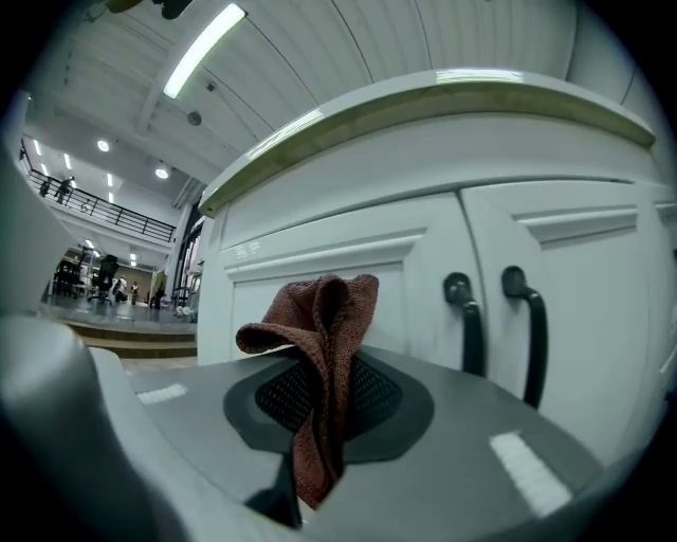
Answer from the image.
Tell me if the surface at (340, 366) is nearer to the camera than 7 centimeters.
Answer:
No
Tell me if the surface at (474, 194) is nearer to the camera than 7 centimeters.
Answer:
No
Tell me if the surface at (268, 132) is nearer to the camera than 80 centimeters.
Answer:
No
